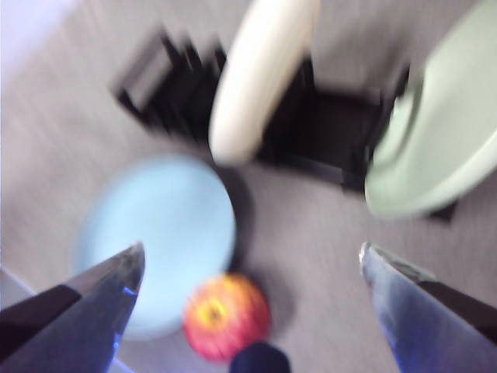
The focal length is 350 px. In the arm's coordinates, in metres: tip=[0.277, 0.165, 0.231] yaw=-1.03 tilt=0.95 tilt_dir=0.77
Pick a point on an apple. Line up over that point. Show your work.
Apple: pixel (227, 314)
Where the gripper would land: (325, 334)
Gap right in the picture: about -0.068 m
Gap up in the picture: about 0.008 m
Picture right, in the arm's axes = (cos(yaw), sin(yaw)) = (cos(-1.03), sin(-1.03)) = (0.515, -0.857)
Picture up, in the arm's axes = (-sin(yaw), cos(yaw)) = (0.857, 0.515)
Move = gap right * picture right + gap up * picture up = -0.068 * (0.515, -0.857) + 0.008 * (0.857, 0.515) = (-0.028, 0.062) m
New position = tip + move = (0.277, 0.165) + (-0.028, 0.062) = (0.249, 0.227) m
Length of the move = sqrt((-0.028)^2 + 0.062^2) = 0.068 m
Lined up already (within 0.02 m)? 0.068 >= 0.02, so no
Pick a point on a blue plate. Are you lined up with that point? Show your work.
Blue plate: pixel (159, 233)
Where the gripper would land: (325, 334)
Gap right in the picture: about -0.181 m
Gap up in the picture: about 0.114 m
Picture right, in the arm's axes = (cos(yaw), sin(yaw)) = (cos(-1.03), sin(-1.03)) = (0.515, -0.857)
Picture up, in the arm's axes = (-sin(yaw), cos(yaw)) = (0.857, 0.515)
Move = gap right * picture right + gap up * picture up = -0.181 * (0.515, -0.857) + 0.114 * (0.857, 0.515) = (0.004, 0.214) m
New position = tip + move = (0.277, 0.165) + (0.004, 0.214) = (0.281, 0.379) m
Length of the move = sqrt(0.004^2 + 0.214^2) = 0.214 m
Lined up (within 0.02 m)? 0.214 >= 0.02, so no
